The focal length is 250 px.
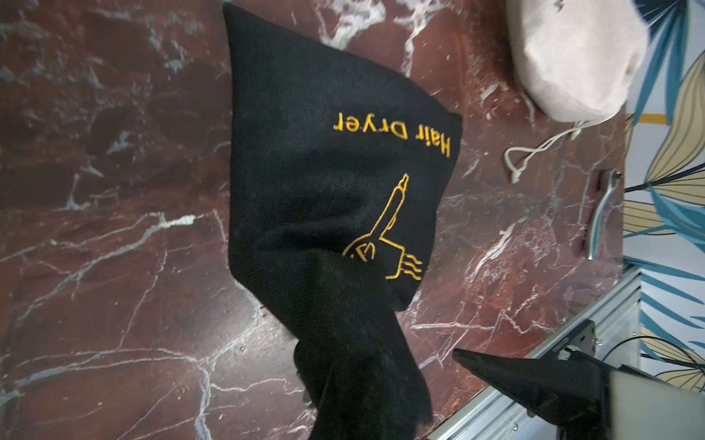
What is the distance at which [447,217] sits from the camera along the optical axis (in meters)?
0.28

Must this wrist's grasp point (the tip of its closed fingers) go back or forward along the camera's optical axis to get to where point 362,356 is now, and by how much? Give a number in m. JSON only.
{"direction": "back", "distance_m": 0.017}

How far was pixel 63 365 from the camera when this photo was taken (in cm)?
15.7

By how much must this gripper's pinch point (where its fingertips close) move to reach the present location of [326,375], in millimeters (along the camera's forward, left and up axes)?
(1, 10, -7)

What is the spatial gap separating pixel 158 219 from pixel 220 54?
11.7cm

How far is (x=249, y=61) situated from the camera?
0.587 ft

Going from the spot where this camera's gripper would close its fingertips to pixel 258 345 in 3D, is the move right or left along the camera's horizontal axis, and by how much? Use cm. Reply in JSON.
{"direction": "left", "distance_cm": 7.9}

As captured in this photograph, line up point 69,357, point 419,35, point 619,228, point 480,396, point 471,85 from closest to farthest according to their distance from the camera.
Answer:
1. point 69,357
2. point 419,35
3. point 471,85
4. point 480,396
5. point 619,228

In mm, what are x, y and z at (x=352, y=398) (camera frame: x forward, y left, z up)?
(69, 0, -47)

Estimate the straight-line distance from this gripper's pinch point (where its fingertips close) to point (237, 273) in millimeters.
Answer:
126

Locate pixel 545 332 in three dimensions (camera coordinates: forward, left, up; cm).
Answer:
(39.7, -31.2, -17.2)

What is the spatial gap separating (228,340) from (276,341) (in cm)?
3.8

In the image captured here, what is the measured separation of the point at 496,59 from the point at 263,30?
0.865 feet

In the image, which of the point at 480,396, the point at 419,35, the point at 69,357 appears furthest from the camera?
the point at 480,396

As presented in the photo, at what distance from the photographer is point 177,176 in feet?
0.56

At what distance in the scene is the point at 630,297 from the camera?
521 mm

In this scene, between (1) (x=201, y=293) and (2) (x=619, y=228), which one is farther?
(2) (x=619, y=228)

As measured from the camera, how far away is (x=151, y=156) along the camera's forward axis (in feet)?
0.54

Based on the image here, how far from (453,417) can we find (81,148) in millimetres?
456

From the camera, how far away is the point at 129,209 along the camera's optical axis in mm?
163

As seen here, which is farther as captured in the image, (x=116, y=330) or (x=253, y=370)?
(x=253, y=370)

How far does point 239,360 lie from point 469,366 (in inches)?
7.11

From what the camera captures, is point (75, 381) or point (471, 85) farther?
point (471, 85)

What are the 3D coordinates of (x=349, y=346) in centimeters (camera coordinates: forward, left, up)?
(8.0, 0.1, -3.9)

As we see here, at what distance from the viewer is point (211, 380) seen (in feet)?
0.64

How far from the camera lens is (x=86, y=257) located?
0.16 m

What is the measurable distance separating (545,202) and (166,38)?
46.2cm
